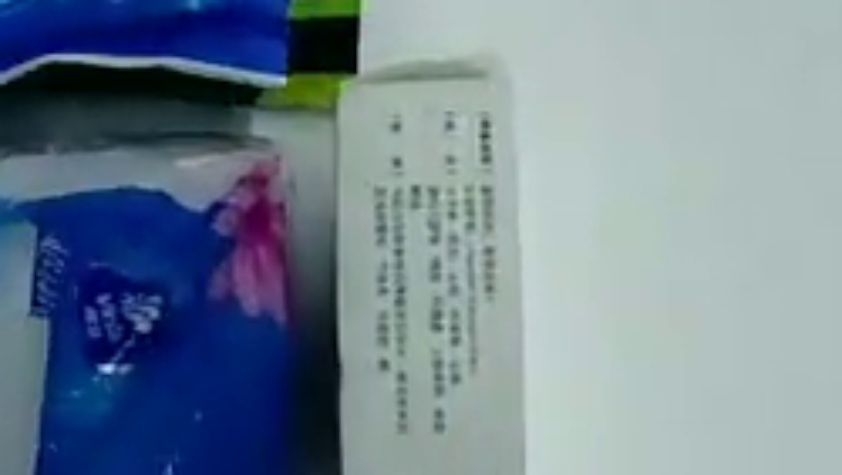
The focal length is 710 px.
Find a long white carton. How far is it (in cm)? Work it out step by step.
Pixel: (436, 416)
Opposite edges: (340, 428), (522, 422)
Size in the image = √((522 − 340)² + (428 − 422)²) = 182 px
Physical size ≈ 2.7 cm
Distance = focal length × physical size ÷ size in the image = 710 × 2.7 ÷ 182 = 10.5 cm
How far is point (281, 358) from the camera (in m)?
0.129
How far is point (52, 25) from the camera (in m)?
0.116
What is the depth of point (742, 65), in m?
0.187
